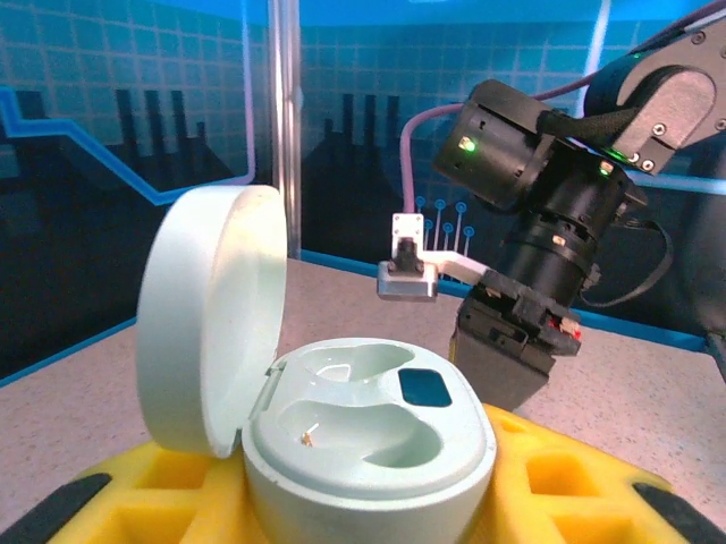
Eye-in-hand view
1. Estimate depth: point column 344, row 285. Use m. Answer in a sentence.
I'd say 0.743m.
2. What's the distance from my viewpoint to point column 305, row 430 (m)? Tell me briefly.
Somewhere near 0.068m.
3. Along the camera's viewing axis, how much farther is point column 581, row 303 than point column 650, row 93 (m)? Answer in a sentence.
Depth difference is 0.458m.
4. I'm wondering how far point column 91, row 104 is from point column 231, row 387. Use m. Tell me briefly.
Somewhere around 0.587m.
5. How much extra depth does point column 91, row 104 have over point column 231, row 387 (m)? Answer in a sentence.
The gap is 0.450m.
